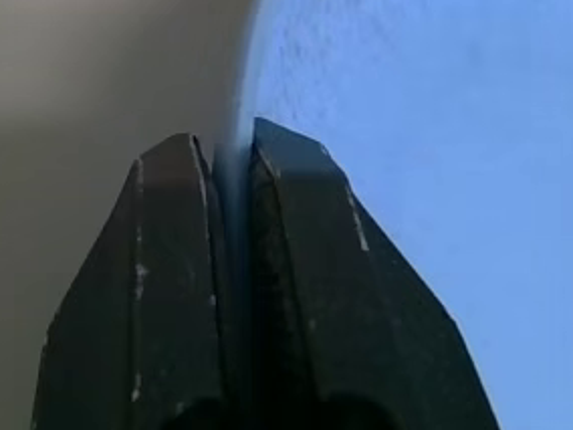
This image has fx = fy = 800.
Operator: How far apart, point to point, are the spot at pixel (45, 366) and the spot at (545, 174)?
Robot: 4.7 in
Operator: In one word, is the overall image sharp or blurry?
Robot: Blurry
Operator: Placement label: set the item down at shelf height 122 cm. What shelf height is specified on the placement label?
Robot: 122 cm
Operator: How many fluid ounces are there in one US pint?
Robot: 16 fluid ounces
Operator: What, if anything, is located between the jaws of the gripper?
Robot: The edge of a blue object
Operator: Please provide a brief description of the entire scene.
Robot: Two dark, worn gripper jaws extend upward from the bottom of the view, with the thin edge of a blue object between them. A smooth blue surface occupies the right side, while a plain, dim grey-brown background is visible on the left.
